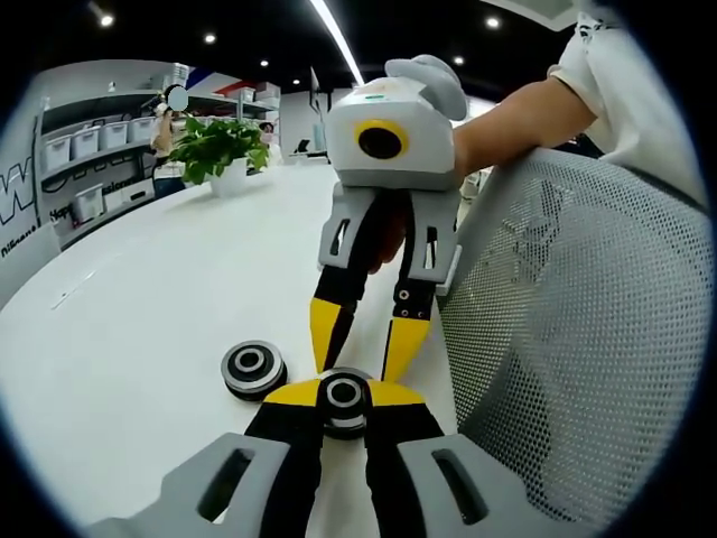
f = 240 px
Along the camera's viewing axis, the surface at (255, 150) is 26.3 inches out.
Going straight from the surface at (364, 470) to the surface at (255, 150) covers 32.9 inches.
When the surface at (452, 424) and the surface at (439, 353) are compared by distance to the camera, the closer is the surface at (452, 424).
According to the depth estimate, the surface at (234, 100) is 96.3 inches from the camera.
